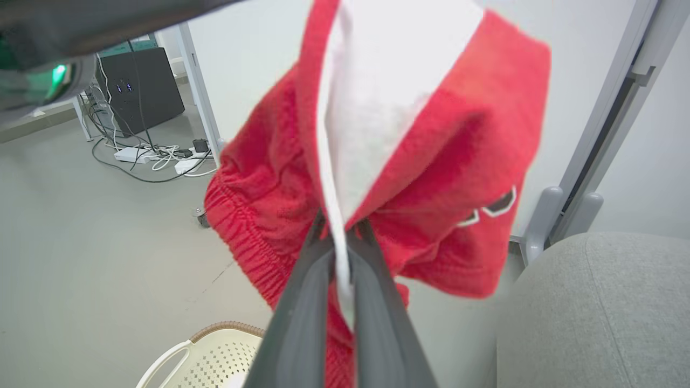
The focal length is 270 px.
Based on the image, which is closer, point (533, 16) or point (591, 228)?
point (533, 16)

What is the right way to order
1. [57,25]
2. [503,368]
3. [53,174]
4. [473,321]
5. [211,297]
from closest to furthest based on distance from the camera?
1. [57,25]
2. [503,368]
3. [473,321]
4. [211,297]
5. [53,174]

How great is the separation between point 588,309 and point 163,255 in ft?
3.114

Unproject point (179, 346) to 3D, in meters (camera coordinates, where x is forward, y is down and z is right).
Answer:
(0.393, 0.240, -0.251)

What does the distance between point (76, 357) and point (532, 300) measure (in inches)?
34.98

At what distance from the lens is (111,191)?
108.2 centimetres

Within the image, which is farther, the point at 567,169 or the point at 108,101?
the point at 108,101

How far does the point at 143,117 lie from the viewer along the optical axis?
5.321 ft

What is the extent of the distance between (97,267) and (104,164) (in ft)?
2.662

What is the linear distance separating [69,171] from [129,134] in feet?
1.284

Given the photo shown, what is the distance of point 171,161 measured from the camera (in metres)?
1.272

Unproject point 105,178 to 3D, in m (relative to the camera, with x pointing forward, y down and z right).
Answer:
(1.165, -0.058, -1.086)

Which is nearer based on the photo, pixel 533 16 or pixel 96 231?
pixel 533 16

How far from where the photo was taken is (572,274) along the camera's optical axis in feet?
0.968

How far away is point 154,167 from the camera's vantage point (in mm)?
1226

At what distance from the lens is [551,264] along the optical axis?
0.338 meters

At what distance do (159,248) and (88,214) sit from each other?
440 mm

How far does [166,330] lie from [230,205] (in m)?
0.661

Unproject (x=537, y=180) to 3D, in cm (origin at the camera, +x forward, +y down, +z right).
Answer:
(58.3, -2.4, 44.2)

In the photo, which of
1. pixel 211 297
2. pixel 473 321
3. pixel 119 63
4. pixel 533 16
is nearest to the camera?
pixel 533 16

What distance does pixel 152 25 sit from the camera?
0.065 meters

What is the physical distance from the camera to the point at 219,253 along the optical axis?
77.6 cm

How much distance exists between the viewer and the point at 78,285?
690 millimetres
